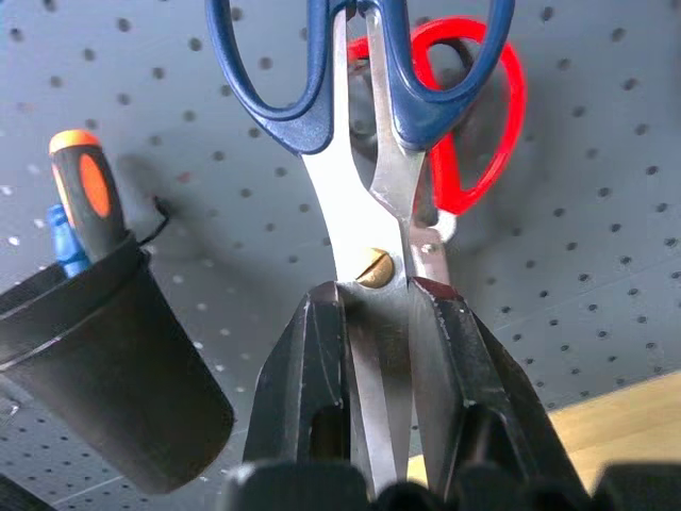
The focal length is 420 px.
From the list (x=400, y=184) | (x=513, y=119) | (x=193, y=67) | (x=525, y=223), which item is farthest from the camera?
(x=525, y=223)

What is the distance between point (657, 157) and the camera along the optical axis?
20.8 centimetres

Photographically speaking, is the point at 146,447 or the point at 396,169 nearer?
the point at 396,169

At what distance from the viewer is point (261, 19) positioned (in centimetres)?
18.7

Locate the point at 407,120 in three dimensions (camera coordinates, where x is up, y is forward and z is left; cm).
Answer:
(3.0, 9.1, -1.5)

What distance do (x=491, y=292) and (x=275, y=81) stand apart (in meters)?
0.171

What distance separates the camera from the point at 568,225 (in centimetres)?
22.9

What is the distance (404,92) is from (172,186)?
0.178 meters

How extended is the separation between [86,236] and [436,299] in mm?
178

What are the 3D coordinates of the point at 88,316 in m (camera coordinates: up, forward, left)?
(-0.024, 0.169, 0.103)

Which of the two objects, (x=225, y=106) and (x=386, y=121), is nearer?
(x=386, y=121)

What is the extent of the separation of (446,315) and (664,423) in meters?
0.275

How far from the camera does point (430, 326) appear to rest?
0.082m

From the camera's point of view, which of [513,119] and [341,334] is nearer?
[341,334]

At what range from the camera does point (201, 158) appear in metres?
0.223

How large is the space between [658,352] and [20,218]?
16.20 inches

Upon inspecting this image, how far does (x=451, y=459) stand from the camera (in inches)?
2.68

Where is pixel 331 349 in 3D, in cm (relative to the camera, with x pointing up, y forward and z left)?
(-1.6, 7.3, 0.2)

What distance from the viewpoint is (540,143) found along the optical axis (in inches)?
8.18

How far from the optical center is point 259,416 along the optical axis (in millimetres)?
65

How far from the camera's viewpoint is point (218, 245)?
25.1 cm

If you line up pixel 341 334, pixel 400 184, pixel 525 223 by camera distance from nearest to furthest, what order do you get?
pixel 341 334
pixel 400 184
pixel 525 223

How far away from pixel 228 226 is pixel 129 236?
59 mm
